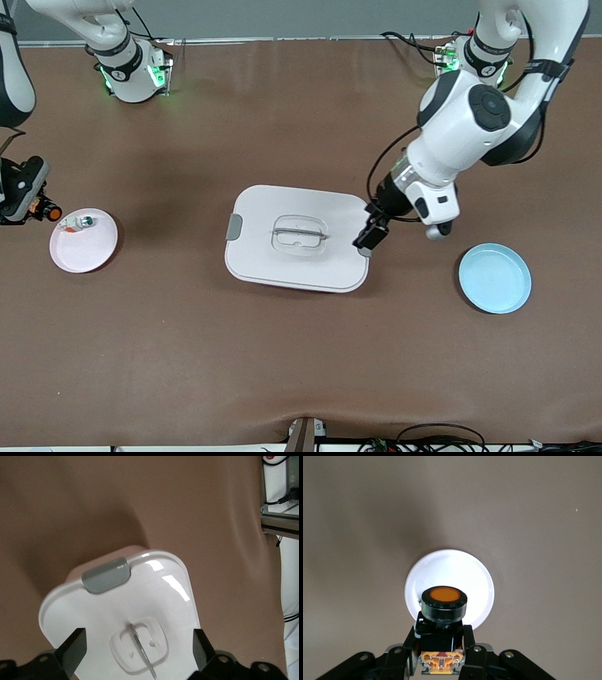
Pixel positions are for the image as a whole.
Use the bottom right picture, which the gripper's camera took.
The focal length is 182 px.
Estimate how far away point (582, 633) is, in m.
0.407
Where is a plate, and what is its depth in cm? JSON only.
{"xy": [478, 577], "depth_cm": 38.0}
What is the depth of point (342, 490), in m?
0.355
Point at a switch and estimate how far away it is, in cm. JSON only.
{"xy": [443, 598], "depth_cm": 13.2}
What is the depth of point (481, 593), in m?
0.386
